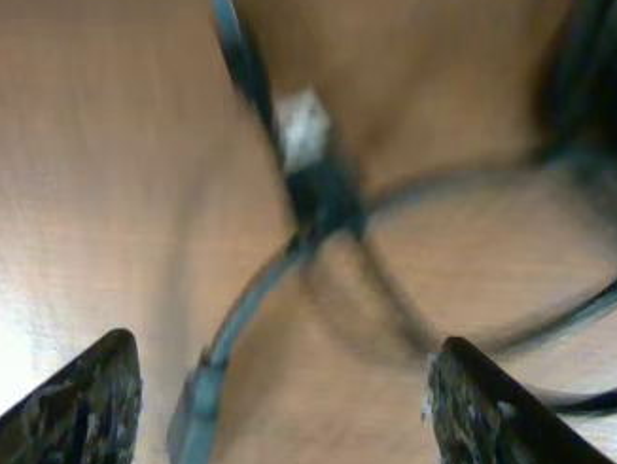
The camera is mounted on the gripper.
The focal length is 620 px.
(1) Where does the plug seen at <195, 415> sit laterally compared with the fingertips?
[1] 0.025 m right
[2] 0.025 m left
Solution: [2]
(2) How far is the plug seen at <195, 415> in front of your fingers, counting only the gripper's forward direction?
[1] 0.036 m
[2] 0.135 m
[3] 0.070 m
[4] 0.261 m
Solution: [1]
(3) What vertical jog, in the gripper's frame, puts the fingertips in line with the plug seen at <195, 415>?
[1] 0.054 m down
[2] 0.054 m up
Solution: [1]
